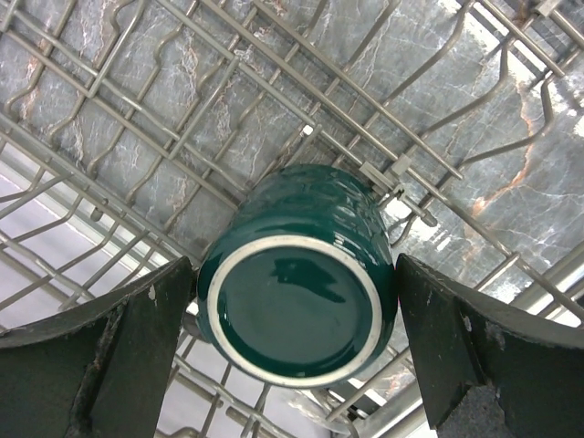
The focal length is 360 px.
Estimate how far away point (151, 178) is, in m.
0.23
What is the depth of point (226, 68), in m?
0.20
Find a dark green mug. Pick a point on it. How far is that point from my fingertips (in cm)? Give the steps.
Where the fingertips would meet: pixel (293, 265), depth: about 14.9 cm
Dark green mug: pixel (297, 291), depth: about 13.3 cm
Forward = object depth - fingertip depth = 13.3 - 14.9 = -1.6 cm
Right of the fingertips: about 0.2 cm
Down from the fingertips: about 0.8 cm
Total distance = sqrt(forward^2 + right^2 + down^2) = sqrt((-1.6)^2 + 0.2^2 + 0.8^2) = 1.8 cm
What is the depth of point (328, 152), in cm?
21.2
